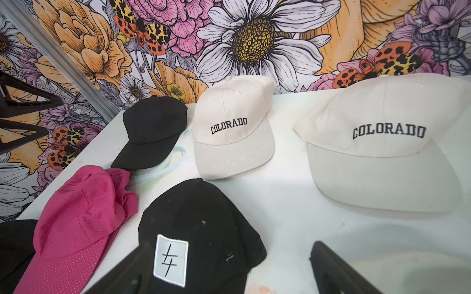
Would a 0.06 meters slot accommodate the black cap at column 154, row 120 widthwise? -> No
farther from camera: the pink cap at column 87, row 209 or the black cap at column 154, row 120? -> black cap
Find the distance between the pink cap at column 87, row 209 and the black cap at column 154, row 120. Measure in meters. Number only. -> 0.225
